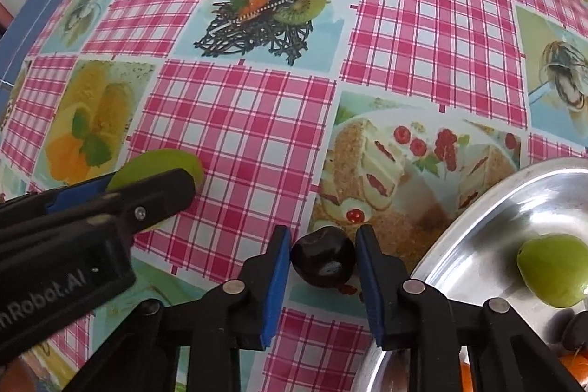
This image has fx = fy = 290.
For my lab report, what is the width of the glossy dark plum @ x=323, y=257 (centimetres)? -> approx. 2.8 centimetres
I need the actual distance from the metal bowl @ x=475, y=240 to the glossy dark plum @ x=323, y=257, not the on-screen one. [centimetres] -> approx. 7.2 centimetres
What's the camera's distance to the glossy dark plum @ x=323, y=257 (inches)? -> approx. 4.6 inches
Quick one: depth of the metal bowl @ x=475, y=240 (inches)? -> approx. 4.6 inches
